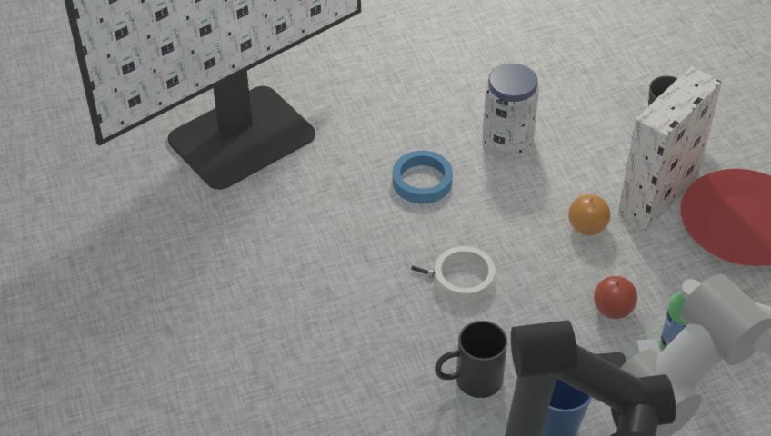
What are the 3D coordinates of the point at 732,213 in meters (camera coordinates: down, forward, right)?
(-0.008, 2.321, 0.577)

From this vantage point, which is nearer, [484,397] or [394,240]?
[484,397]

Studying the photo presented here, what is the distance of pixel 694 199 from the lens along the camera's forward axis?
2.327m

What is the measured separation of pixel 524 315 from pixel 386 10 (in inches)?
30.07

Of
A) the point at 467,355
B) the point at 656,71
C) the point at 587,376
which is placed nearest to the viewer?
the point at 587,376

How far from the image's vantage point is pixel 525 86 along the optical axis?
231.8 cm

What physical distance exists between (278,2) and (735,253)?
849mm

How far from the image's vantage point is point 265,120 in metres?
2.459

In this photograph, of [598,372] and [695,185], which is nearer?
[598,372]

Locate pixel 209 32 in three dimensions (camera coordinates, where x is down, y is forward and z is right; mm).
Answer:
(-296, 2223, -280)

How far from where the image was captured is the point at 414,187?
2333mm

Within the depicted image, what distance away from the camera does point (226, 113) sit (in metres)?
2.386

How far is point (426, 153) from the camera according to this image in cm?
238.6

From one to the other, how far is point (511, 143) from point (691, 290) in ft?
1.563

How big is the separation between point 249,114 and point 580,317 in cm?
68.2

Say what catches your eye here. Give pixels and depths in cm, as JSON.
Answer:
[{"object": "monitor", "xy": [194, 58], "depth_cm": 223.8}]

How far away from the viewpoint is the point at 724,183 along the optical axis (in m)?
2.354

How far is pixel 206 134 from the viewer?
243.5 cm
